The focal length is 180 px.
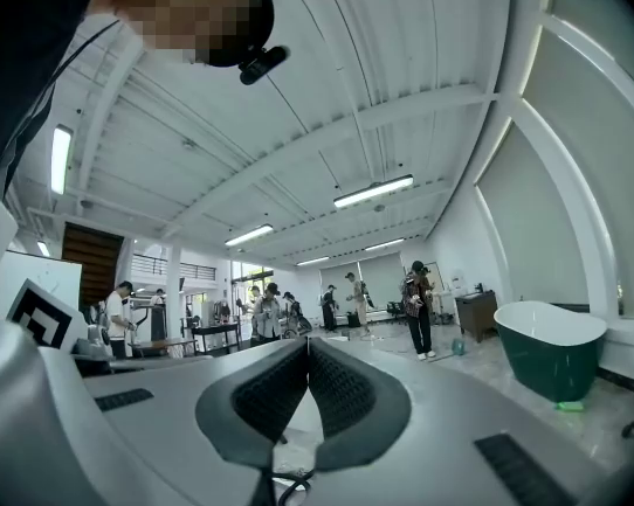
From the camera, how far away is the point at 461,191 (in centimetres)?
270.1

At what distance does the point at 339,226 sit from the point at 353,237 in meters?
1.081

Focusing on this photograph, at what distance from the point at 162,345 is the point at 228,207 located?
245.3 cm

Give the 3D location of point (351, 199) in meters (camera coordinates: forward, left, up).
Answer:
(2.483, -0.504, 0.779)

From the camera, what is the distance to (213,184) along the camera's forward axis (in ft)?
7.074

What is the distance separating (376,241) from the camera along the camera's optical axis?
4.931 m

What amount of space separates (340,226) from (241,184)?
8.849 feet

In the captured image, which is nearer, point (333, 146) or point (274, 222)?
point (333, 146)

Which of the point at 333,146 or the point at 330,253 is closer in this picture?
the point at 333,146

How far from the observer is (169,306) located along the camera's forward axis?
2809mm

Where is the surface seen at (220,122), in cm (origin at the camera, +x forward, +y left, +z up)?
(134.7, 92.9, 128.4)

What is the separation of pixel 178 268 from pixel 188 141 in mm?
2824

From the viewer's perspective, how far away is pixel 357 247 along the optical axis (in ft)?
16.492

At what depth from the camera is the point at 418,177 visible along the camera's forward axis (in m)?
2.656

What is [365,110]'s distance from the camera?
1.464m

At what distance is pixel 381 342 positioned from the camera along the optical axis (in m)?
3.664

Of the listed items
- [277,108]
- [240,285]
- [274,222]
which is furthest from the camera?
[240,285]

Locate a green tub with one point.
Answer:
(551,346)
